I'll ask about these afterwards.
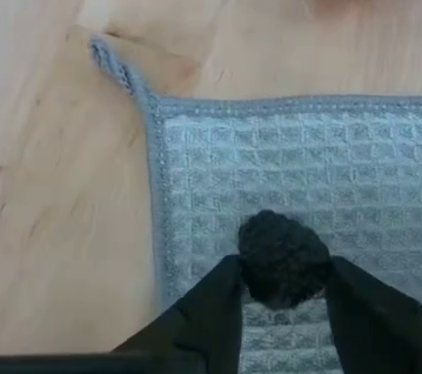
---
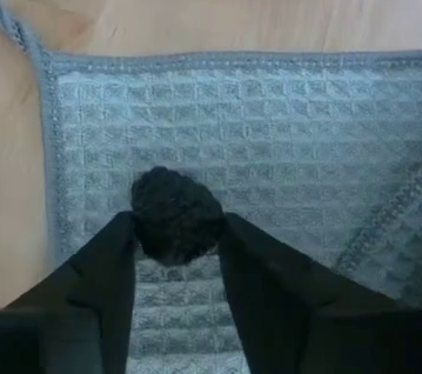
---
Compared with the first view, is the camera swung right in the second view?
yes
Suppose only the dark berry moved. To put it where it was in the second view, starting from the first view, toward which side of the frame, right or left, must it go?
left
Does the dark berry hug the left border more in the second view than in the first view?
yes
